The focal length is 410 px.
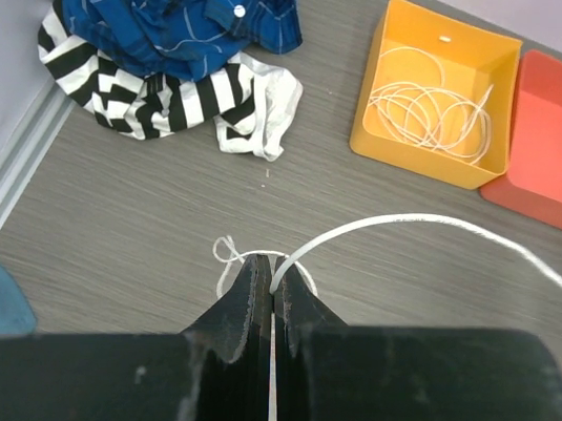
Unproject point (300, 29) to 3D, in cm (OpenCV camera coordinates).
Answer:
(2.5, -22.6, 51.9)

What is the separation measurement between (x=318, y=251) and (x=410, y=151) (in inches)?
6.20

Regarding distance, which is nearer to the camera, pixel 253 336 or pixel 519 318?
pixel 253 336

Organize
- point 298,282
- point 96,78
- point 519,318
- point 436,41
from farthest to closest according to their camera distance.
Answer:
point 436,41, point 519,318, point 96,78, point 298,282

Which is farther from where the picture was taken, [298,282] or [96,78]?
[96,78]

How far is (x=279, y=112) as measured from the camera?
1.610 feet

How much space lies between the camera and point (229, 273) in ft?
1.49

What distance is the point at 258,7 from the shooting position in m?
0.50

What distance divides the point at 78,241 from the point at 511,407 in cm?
47.4

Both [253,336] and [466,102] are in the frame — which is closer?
[253,336]

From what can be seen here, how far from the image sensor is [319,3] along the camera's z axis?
0.58 m

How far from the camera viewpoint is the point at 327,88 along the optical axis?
21.46 inches

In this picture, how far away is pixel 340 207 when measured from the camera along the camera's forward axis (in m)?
0.50

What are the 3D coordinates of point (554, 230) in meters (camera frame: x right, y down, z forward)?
(0.358, 0.026, 0.535)

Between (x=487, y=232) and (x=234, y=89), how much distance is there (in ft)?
1.16

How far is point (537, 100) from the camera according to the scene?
0.59 meters

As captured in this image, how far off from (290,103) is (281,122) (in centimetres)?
3.2

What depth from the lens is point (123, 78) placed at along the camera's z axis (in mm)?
451

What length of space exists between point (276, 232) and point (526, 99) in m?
0.42

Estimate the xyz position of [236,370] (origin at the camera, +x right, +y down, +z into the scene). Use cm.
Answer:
(-0.5, 1.7, 4.3)

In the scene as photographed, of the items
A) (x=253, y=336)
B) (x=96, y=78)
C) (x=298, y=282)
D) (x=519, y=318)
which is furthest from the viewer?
(x=519, y=318)

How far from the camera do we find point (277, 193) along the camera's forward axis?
19.35 inches

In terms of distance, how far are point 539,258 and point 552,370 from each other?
577 mm
